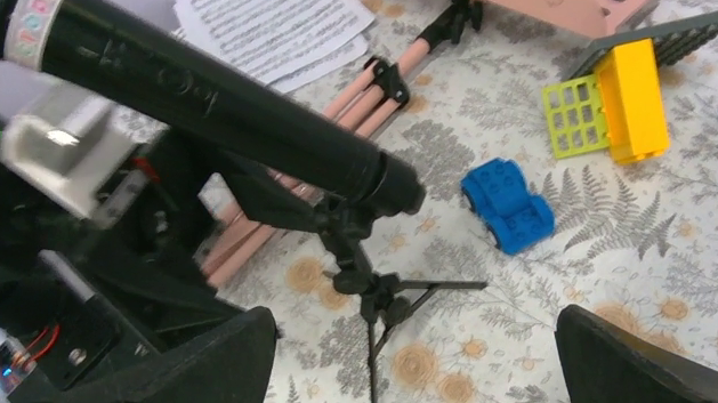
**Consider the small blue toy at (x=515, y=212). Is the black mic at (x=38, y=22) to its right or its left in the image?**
left

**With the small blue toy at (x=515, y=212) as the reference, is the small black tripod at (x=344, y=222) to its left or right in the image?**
left

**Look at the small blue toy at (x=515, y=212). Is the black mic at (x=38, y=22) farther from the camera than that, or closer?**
closer

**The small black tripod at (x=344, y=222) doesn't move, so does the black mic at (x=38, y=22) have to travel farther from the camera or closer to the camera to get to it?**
farther

